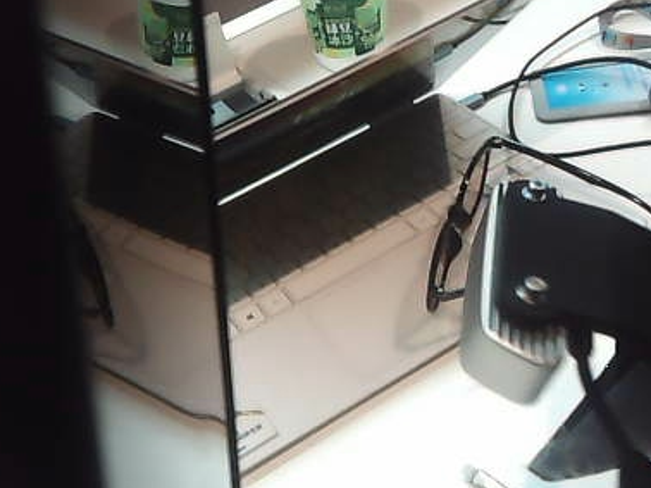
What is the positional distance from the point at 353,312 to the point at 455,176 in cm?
13.8

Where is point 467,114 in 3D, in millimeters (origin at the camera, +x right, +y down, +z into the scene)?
(108, -99, 607)

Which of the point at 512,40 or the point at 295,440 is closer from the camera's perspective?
the point at 295,440

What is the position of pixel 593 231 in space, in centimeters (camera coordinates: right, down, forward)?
(7.6, -0.4, 23.2)

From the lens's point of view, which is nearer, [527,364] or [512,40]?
[527,364]

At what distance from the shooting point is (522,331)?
0.215 metres

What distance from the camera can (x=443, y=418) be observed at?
0.429m

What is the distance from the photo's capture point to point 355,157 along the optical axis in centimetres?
59.1

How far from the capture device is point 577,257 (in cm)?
22.4

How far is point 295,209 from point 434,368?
16.5 centimetres

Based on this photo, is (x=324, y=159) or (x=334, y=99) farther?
(x=324, y=159)

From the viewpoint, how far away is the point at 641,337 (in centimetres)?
22.0

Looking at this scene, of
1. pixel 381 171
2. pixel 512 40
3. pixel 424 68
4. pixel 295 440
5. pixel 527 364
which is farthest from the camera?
pixel 512 40

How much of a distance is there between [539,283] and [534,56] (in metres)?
0.486

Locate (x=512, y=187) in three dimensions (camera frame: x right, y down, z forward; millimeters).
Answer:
(57, -17, 244)

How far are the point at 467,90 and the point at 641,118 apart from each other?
130mm

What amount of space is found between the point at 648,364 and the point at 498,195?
0.064m

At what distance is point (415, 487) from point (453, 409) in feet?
0.166

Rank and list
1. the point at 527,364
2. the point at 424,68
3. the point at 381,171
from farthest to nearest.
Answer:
the point at 381,171
the point at 424,68
the point at 527,364

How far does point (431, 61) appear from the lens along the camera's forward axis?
50.3 centimetres

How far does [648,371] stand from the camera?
9.39 inches

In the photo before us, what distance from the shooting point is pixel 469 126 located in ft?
1.956

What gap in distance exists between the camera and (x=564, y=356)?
0.215m
